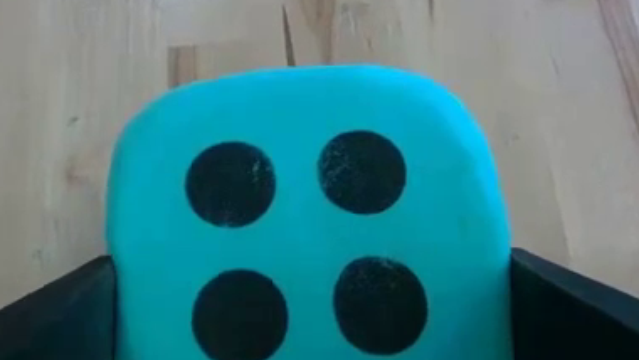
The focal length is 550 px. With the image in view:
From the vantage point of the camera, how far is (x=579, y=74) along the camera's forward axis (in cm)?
20.9

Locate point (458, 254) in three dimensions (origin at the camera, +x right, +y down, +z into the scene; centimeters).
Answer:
(2.5, 1.4, 10.4)

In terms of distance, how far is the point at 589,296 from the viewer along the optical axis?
87 millimetres

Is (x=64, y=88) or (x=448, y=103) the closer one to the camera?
(x=448, y=103)

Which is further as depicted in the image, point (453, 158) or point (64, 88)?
point (64, 88)

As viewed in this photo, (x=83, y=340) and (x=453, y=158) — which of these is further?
(x=453, y=158)

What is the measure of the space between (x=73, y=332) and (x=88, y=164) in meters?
0.12

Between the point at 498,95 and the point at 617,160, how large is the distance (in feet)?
0.15

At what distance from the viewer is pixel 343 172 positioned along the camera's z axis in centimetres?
10.6

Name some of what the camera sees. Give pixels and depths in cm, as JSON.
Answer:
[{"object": "turquoise die", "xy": [311, 270], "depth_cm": 10.1}]

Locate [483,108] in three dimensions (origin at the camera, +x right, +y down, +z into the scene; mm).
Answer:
(58, -25, 202)

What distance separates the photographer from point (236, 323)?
97 millimetres

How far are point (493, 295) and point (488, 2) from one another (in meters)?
0.15

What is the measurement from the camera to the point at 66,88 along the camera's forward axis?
0.19 meters

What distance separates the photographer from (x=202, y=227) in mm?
101

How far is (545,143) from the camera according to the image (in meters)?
0.20

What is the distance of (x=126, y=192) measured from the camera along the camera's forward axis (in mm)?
102
